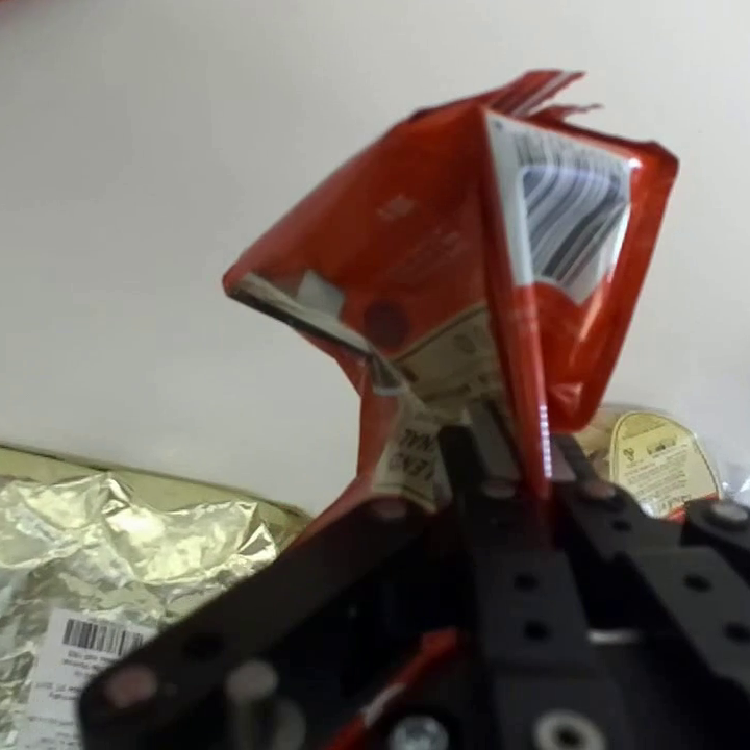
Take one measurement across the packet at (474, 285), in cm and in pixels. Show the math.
Real size: about 6.8 cm
Opposite edges: (409, 116), (545, 470)
Size in the image = sqrt((545 - 409)^2 + (470 - 116)^2) = 379 px
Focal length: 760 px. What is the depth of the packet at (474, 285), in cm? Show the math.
Depth = focal length * real size / size in the image = 760 * 6.8 / 379 = 13.6 cm
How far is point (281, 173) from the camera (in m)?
0.313
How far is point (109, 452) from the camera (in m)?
0.431
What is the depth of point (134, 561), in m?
0.424
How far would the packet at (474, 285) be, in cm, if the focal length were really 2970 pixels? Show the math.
Depth = focal length * real size / size in the image = 2970 * 6.8 / 379 = 53.3 cm
